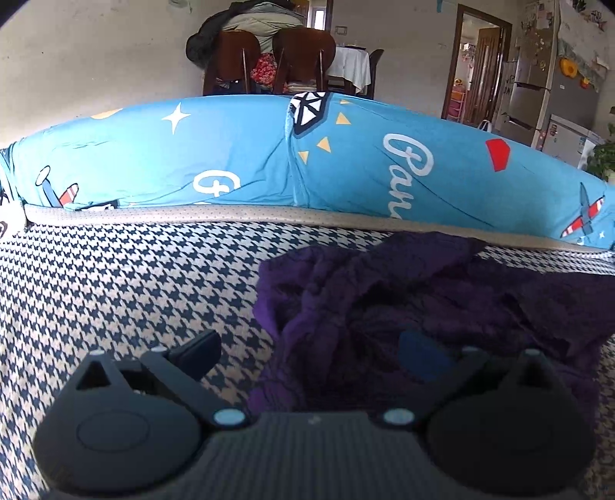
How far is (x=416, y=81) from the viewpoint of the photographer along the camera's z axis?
310.8cm

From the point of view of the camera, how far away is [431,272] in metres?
0.259

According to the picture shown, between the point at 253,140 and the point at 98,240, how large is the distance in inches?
11.06

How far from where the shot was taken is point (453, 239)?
295 millimetres

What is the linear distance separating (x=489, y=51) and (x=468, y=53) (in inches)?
16.27

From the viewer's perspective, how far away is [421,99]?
3251 mm

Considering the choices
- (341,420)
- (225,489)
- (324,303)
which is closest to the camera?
(225,489)

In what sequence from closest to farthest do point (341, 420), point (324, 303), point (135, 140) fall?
point (341, 420)
point (324, 303)
point (135, 140)

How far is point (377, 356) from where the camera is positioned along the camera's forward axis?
20.9cm

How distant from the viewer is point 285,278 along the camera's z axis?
234mm

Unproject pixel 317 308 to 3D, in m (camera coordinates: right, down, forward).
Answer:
(0.002, 0.030, 0.197)

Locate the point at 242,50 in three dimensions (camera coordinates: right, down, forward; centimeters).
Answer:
(-39.9, -119.7, 124.0)

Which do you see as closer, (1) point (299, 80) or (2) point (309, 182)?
(2) point (309, 182)

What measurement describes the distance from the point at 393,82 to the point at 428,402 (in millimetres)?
4104

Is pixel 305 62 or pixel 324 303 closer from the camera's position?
pixel 324 303

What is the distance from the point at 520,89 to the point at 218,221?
2.734 meters

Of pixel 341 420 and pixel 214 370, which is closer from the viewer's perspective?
pixel 341 420

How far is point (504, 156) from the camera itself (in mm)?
388

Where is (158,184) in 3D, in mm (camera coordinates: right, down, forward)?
(-248, -129, 398)

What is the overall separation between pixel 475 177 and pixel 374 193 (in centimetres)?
17.7

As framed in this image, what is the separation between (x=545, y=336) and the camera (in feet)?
0.698

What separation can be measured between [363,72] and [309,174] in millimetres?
1651

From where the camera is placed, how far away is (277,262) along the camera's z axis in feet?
0.811
